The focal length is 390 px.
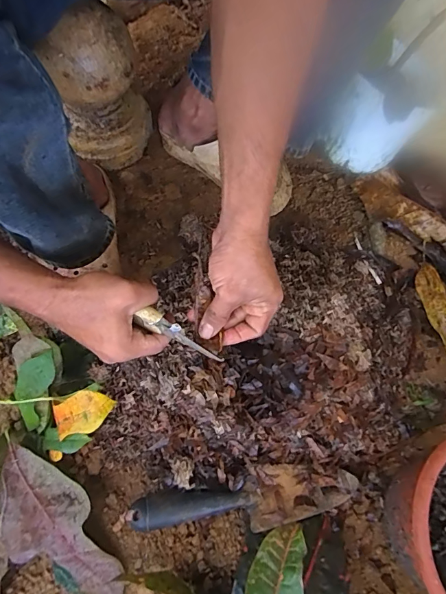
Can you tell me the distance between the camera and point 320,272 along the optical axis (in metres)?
0.543

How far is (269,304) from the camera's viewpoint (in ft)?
1.239

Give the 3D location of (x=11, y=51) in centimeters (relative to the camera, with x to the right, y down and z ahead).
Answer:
(-13.7, -15.9, 25.1)

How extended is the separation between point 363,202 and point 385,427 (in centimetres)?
32.3

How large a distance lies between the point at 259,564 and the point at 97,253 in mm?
375

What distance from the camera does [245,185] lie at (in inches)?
13.20

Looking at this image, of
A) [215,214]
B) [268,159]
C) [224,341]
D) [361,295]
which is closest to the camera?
[268,159]

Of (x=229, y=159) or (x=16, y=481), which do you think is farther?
(x=16, y=481)

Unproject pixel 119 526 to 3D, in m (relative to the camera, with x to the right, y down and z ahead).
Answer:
(-0.121, 0.267, 0.452)

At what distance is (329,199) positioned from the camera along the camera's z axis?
0.612 meters

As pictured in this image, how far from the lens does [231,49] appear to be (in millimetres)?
293

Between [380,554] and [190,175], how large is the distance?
1.894 ft

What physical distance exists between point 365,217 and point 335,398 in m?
0.291

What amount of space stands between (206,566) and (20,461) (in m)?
0.243

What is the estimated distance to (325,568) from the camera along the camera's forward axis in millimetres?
417

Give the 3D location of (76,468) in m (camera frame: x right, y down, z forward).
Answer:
(-0.180, 0.211, 0.476)

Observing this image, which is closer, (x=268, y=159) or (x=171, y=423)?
(x=268, y=159)

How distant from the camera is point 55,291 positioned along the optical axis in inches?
13.61

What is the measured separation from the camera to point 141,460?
1.544ft

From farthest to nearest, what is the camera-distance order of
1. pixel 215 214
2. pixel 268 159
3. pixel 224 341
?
1. pixel 215 214
2. pixel 224 341
3. pixel 268 159

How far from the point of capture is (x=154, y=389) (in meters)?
0.456

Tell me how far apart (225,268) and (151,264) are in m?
0.236

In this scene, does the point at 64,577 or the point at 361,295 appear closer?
the point at 64,577
